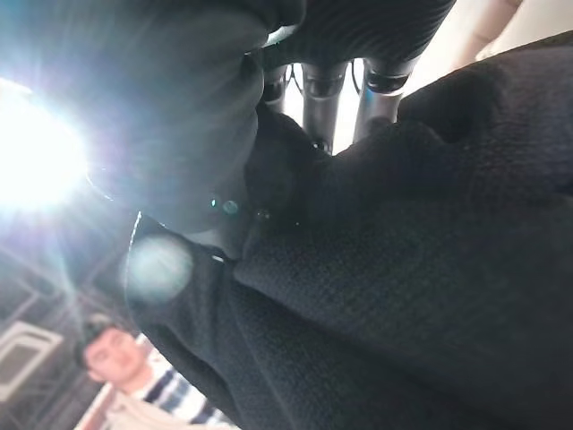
Where along the depth axis is pixel column 500, row 291, counting from the camera in cm? Roughly is fine.
About 6 cm from the camera.

Please tell me the depth of pixel column 399, row 242 as seen from the camera. Give it in cm. Roughly is fine.
7 cm or so.

From the camera, how far is pixel column 483, row 223 in cm? Roughly is fine.
Maybe 7 cm.

